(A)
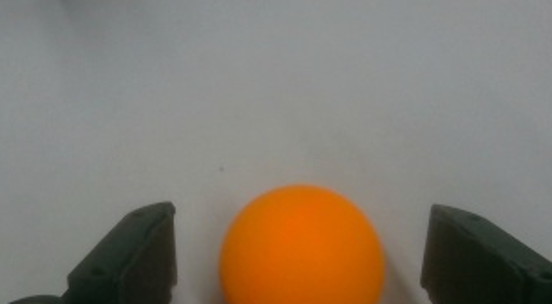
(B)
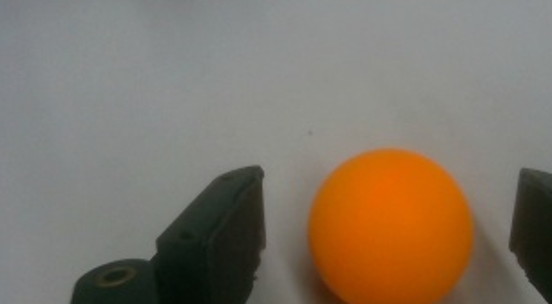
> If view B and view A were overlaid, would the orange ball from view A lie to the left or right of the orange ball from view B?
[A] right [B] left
B
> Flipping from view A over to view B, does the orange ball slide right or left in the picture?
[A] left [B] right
B
